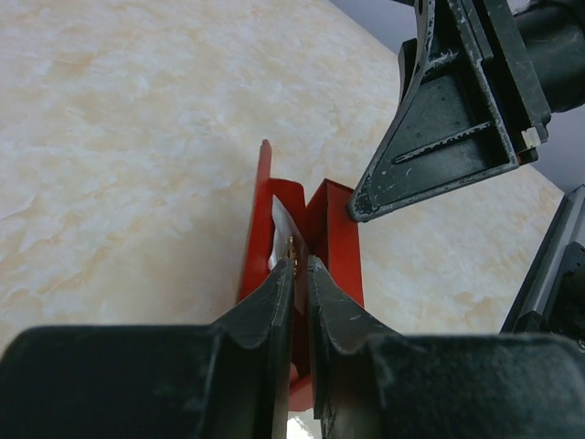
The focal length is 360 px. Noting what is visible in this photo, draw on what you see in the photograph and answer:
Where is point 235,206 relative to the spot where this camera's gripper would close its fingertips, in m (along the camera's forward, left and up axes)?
(0.157, 0.054, 0.031)

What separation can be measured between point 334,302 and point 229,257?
0.623 ft

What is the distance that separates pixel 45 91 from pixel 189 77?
0.140 m

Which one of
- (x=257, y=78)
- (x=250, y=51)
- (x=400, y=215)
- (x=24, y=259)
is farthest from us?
(x=250, y=51)

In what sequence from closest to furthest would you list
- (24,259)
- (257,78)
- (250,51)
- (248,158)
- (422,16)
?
1. (422,16)
2. (24,259)
3. (248,158)
4. (257,78)
5. (250,51)

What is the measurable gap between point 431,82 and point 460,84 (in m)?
0.014

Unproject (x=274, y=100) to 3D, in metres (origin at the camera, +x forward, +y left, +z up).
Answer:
(0.425, 0.027, 0.143)

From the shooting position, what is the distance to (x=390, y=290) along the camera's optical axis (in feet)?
1.035

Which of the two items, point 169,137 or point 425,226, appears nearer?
point 169,137

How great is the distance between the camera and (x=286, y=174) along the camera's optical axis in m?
0.356

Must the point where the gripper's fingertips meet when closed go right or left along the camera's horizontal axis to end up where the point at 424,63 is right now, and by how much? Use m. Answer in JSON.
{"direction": "right", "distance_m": 0.061}

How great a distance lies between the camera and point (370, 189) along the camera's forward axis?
0.611 ft

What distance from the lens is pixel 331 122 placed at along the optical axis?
1.456 ft

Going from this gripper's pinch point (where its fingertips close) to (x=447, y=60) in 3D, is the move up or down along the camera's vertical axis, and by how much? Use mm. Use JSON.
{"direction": "up", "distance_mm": 96}

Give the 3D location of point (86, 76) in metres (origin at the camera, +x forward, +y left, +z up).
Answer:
(0.333, 0.199, 0.135)

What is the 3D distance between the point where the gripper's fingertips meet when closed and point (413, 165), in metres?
0.083

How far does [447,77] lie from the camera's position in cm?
18.0

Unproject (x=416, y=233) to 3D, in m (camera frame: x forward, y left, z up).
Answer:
(0.376, -0.126, -0.014)

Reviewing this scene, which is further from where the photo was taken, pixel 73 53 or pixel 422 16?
pixel 73 53

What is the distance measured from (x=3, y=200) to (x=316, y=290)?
242 millimetres

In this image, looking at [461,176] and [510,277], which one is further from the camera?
[510,277]

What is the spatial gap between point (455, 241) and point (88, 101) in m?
0.392

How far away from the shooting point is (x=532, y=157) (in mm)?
174

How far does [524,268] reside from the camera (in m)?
0.411

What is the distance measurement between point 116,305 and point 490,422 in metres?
0.236

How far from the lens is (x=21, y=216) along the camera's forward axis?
0.766 feet

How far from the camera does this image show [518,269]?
406mm
